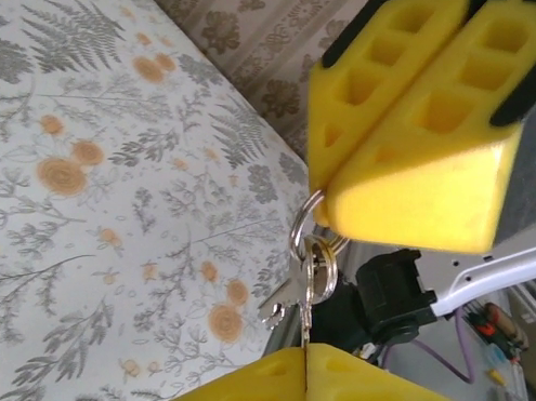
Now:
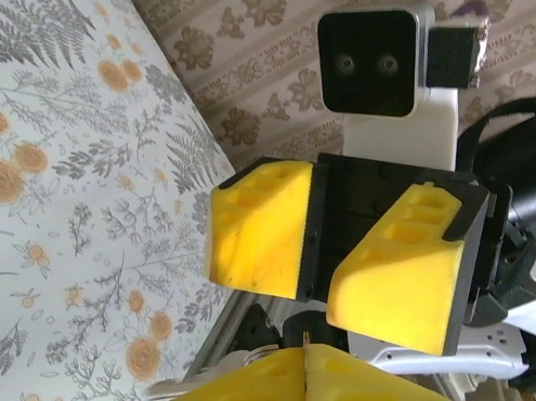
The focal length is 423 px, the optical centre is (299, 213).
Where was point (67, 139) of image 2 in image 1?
[117, 132]
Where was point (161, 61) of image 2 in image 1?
[192, 49]
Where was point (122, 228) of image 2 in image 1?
[183, 206]
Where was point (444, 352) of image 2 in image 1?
moved
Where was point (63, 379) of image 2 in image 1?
[154, 345]
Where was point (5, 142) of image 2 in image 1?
[63, 141]
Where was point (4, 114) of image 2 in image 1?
[58, 117]
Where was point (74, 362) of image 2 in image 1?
[161, 330]
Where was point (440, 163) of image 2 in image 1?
moved
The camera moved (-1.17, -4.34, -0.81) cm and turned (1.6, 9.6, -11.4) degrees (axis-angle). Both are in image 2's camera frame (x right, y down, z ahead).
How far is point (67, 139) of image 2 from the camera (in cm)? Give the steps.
In image 1: (117, 132)
Lens distortion: small
Without the rotation = (117, 132) rotated by (-1.6, -9.6, 11.4) degrees = (49, 93)
Disparity in y = 93 - 139 = -46 px
Pixels from centre = 93 - 213 = -120 px
Depth = (focal length * move down - pixels from centre * move ahead) / disparity = (423 * (-4.34) - (-120) * (-0.81)) / (-46) = (-1835.82 - 97.2) / (-46) = -1933.02 / (-46) = 42.0 cm
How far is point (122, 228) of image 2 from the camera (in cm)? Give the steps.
In image 1: (183, 206)
Lens distortion: small
Without the rotation = (183, 206) rotated by (-1.6, -9.6, 11.4) degrees = (106, 186)
Disparity in y = 186 - 228 = -42 px
Pixels from centre = 186 - 213 = -27 px
Depth = (focal length * move down - pixels from centre * move ahead) / disparity = (423 * (-4.34) - (-27) * (-0.81)) / (-42) = (-1835.82 - 21.87) / (-42) = -1857.69 / (-42) = 44.2 cm
